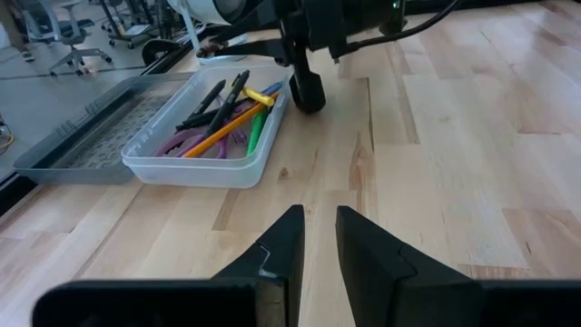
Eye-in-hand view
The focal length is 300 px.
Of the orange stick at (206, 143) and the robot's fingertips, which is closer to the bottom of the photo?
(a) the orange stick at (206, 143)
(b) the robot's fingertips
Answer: (b) the robot's fingertips
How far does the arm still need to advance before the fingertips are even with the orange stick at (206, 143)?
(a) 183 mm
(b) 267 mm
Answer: (a) 183 mm
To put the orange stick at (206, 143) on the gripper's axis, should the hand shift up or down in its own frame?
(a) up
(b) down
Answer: (b) down
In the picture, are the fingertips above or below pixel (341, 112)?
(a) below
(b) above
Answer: (a) below
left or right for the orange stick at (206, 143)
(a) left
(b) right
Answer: (a) left
